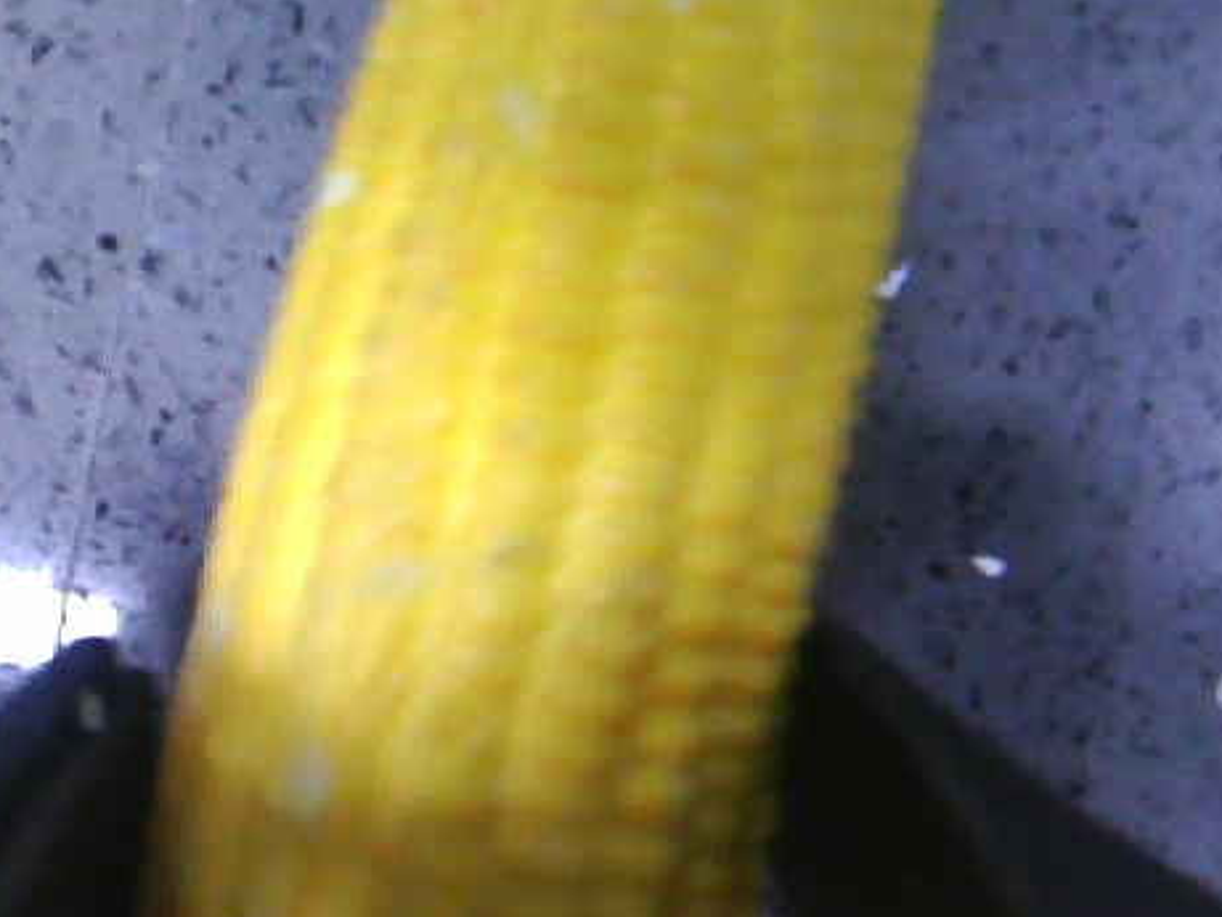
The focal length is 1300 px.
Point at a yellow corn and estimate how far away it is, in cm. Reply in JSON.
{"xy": [467, 788], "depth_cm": 9.1}
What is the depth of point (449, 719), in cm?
9.4
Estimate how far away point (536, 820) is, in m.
0.08
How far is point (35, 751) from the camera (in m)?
0.09
